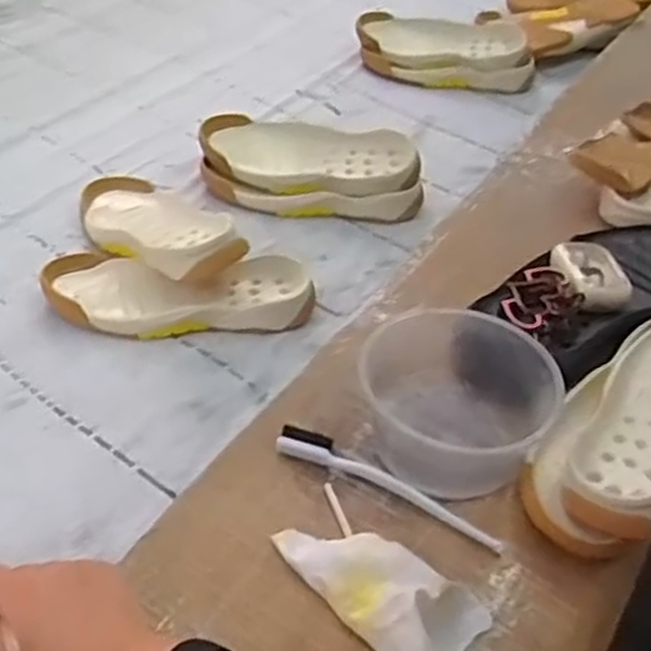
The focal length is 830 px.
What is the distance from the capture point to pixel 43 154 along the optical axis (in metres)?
0.922

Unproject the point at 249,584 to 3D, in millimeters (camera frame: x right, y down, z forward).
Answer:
(-48, 162, 521)

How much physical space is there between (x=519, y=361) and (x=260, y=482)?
204 mm

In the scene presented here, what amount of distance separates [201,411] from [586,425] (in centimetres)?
29.5

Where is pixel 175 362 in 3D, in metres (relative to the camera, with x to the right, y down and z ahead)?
(-0.127, 0.032, 0.697)

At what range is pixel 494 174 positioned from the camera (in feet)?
3.024

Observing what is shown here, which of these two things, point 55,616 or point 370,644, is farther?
point 370,644

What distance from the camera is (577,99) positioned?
3.409ft

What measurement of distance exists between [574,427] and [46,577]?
0.375 metres

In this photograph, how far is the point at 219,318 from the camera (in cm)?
73.2

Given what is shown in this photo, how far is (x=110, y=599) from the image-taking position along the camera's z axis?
0.462 meters

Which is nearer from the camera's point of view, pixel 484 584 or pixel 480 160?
pixel 484 584

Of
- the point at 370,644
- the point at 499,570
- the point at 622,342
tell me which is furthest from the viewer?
the point at 622,342

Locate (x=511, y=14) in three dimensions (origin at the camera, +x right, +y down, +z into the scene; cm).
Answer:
(29.2, -48.8, 129.5)

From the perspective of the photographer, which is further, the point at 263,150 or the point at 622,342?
the point at 263,150

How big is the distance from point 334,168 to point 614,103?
0.405 m

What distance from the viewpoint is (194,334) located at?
72.2 centimetres

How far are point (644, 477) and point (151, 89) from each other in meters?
0.780

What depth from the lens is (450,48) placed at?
115.9 centimetres

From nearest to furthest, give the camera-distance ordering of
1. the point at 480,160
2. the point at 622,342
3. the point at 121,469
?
1. the point at 121,469
2. the point at 622,342
3. the point at 480,160

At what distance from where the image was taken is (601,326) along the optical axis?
26.90 inches

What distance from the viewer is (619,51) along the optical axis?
1.152 meters

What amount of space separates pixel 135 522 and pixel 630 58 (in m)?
0.924
